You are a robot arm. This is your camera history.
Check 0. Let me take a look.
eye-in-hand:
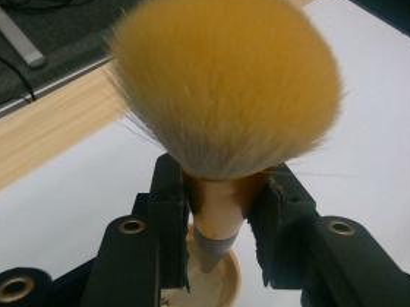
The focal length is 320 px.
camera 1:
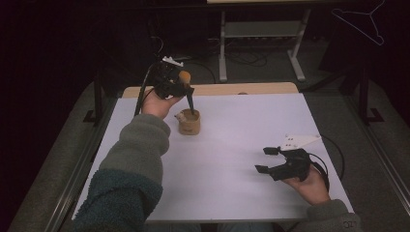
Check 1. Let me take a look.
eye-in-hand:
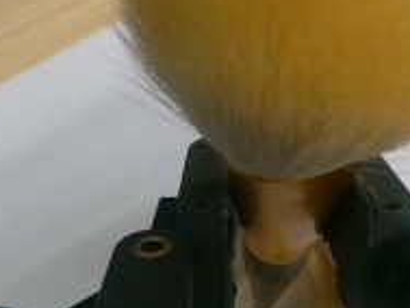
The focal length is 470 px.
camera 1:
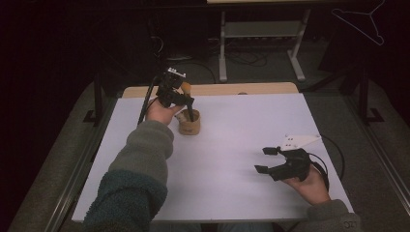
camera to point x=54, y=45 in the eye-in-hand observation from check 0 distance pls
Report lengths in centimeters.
Along the camera's viewing axis, point x=54, y=45 in the eye-in-hand observation from check 0 is 127.3 centimeters out.
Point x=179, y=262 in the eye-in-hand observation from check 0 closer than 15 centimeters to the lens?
yes
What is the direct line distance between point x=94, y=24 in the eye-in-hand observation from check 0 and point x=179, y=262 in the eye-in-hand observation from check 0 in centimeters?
As the crow flies, point x=94, y=24 in the eye-in-hand observation from check 0 to point x=179, y=262 in the eye-in-hand observation from check 0 is 147.4 centimeters.
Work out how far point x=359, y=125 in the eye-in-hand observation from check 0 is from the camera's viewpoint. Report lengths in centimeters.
Point x=359, y=125 in the eye-in-hand observation from check 0 has a depth from the camera of 37.3 centimeters.
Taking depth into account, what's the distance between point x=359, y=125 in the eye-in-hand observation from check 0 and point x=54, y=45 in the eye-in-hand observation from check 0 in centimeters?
The Euclidean distance from point x=359, y=125 in the eye-in-hand observation from check 0 to point x=54, y=45 in the eye-in-hand observation from check 0 measures 126.8 centimeters.
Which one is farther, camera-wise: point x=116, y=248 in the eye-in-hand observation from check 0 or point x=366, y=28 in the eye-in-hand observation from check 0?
Looking at point x=116, y=248 in the eye-in-hand observation from check 0 and point x=366, y=28 in the eye-in-hand observation from check 0, the one further back is point x=366, y=28 in the eye-in-hand observation from check 0.
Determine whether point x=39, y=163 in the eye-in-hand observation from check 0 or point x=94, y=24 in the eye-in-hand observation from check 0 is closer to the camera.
For point x=39, y=163 in the eye-in-hand observation from check 0 versus point x=94, y=24 in the eye-in-hand observation from check 0, closer to the camera is point x=39, y=163 in the eye-in-hand observation from check 0.
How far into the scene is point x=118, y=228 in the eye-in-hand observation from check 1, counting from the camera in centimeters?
The distance from the camera to point x=118, y=228 in the eye-in-hand observation from check 1 comes out to 24.7 centimeters.
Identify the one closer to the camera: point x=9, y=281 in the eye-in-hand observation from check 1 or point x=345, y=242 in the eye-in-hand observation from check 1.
Between point x=9, y=281 in the eye-in-hand observation from check 1 and point x=345, y=242 in the eye-in-hand observation from check 1, the lens is nearest to point x=345, y=242 in the eye-in-hand observation from check 1.
